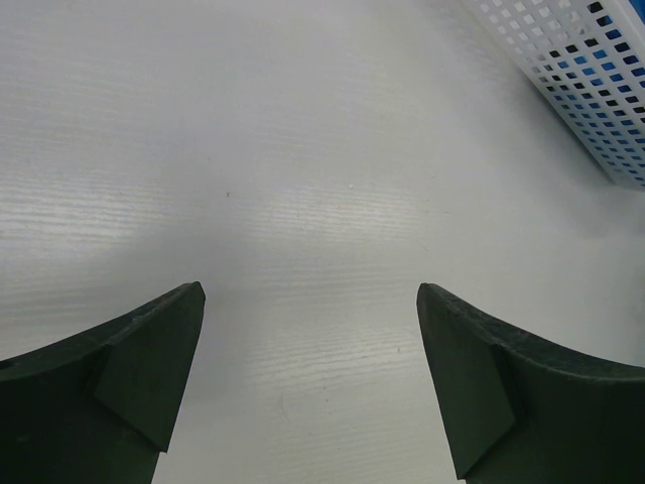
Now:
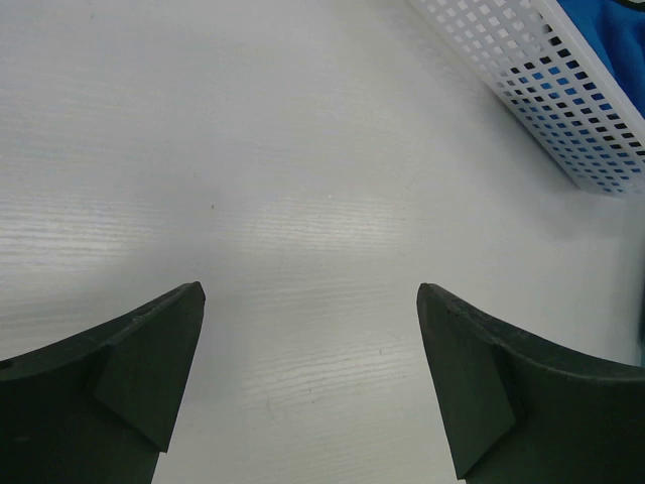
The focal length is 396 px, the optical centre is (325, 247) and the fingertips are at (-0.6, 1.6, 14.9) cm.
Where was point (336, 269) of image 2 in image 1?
[355, 263]
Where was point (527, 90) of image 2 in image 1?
[566, 76]
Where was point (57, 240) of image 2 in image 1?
[66, 226]
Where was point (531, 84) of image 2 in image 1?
[572, 69]
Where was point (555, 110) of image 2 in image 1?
[596, 98]
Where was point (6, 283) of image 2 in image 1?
[12, 270]
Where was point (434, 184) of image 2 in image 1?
[460, 174]
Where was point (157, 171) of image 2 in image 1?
[170, 156]
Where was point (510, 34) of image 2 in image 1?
[553, 13]
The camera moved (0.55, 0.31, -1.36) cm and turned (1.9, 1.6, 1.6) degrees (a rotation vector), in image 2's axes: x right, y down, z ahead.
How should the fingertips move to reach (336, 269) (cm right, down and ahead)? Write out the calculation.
Same point in image 1: (355, 263)
Lens distortion: small
Without the rotation = (355, 263) rotated by (-1.9, -1.6, -1.6) degrees = (345, 275)
Parallax in x = 345 - 336 = 9 px, too small to triangulate
Depth ≈ 27.8 cm
Right of the camera = (x - centre x) · depth / focal length = (336 - 325) · 27.8 / 396 = 0.8 cm
Down from the camera = (y - centre y) · depth / focal length = (269 - 247) · 27.8 / 396 = 1.5 cm
From the fingertips = (right, down, depth) - fingertips = (0.8, 1.5, 27.8) - (-0.6, 1.6, 14.9) = (1.4, -0.1, 12.9) cm
Between the fingers? no
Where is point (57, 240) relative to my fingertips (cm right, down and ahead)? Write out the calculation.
Same point in image 1: (66, 226)
Lens distortion: small
Without the rotation = (66, 226) rotated by (-1.9, -1.6, -1.6) degrees = (50, 246)
Parallax in x = 50 - 57 = -7 px, too small to triangulate
Depth ≈ 20.9 cm
Right of the camera ≈ -14.3 cm
Down from the camera ≈ -0.4 cm
From the fingertips = (right, down, depth) - fingertips = (-14.3, -0.4, 20.9) - (-0.6, 1.6, 14.9) = (-13.7, -2.0, 6.0) cm
Between the fingers? no
